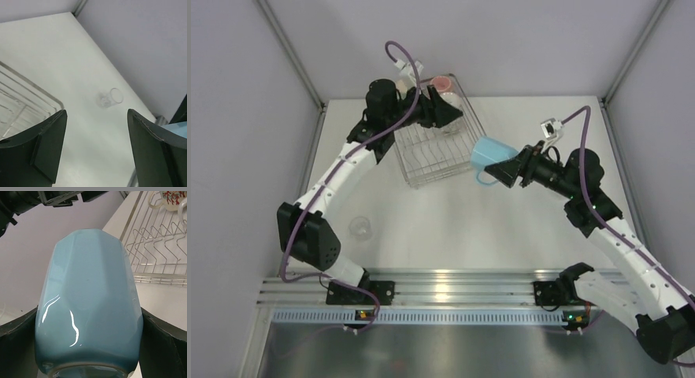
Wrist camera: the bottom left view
How far off is point x=156, y=273 from the rack @ x=172, y=249?
Answer: approximately 9.7 cm
Guess how far the blue cup @ x=88, y=304 is from the lens.
Answer: approximately 8.5 cm
Nearer to camera: the rack @ x=172, y=249, or point x=34, y=364?
Answer: point x=34, y=364
Which is farther away in this picture, point x=182, y=253 or point x=1, y=234?
Answer: point x=182, y=253
Point x=156, y=273 vs point x=5, y=351: is the first one nearer the camera? True or false?
Answer: false
How far from point x=5, y=351 is the blue cup @ x=88, y=304?
Answer: approximately 4.7 cm
Ranking point x=41, y=307 and point x=165, y=279 by distance from the camera, which comes out farther?
Answer: point x=165, y=279
